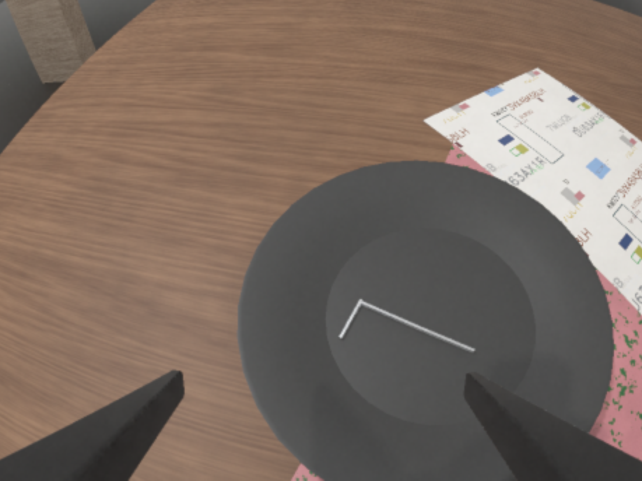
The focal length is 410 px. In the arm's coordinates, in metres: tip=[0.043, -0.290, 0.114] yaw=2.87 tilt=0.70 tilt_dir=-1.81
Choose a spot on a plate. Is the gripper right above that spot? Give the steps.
Plate: at (437, 280)
Spot straight below the gripper: (329, 430)
Gap right in the picture ≈ 0.071 m
Gap up in the picture ≈ 0.097 m
Picture right, in the arm's axes = (cos(yaw), sin(yaw)) = (cos(2.87), sin(2.87)) = (-0.963, 0.268)
Picture up, in the arm's axes = (-sin(yaw), cos(yaw)) = (-0.268, -0.963)
Move = gap right × picture right + gap up × picture up = 0.071 × (-0.963, 0.268) + 0.097 × (-0.268, -0.963) = (-0.094, -0.074) m
Target = tip + move = (0.043, -0.290) + (-0.094, -0.074) = (-0.051, -0.364) m
Length of the move = √((-0.094)² + (-0.074)²) = 0.120 m
Lined up (within 0.02 m)? 0.120 ≥ 0.02, so no
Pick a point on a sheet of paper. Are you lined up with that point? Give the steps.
Sheet of paper: at (597, 190)
Spot straight below the gripper: (329, 430)
Gap right in the picture ≈ 0.242 m
Gap up in the picture ≈ 0.182 m
Picture right, in the arm's axes = (cos(yaw), sin(yaw)) = (cos(2.87), sin(2.87)) = (-0.963, 0.268)
Picture up, in the arm's axes = (-sin(yaw), cos(yaw)) = (-0.268, -0.963)
Move = gap right × picture right + gap up × picture up = 0.242 × (-0.963, 0.268) + 0.182 × (-0.268, -0.963) = (-0.282, -0.110) m
Target = tip + move = (0.043, -0.290) + (-0.282, -0.110) = (-0.239, -0.400) m
Length of the move = √((-0.282)² + (-0.110)²) = 0.303 m
Lined up (within 0.02 m)? 0.303 ≥ 0.02, so no
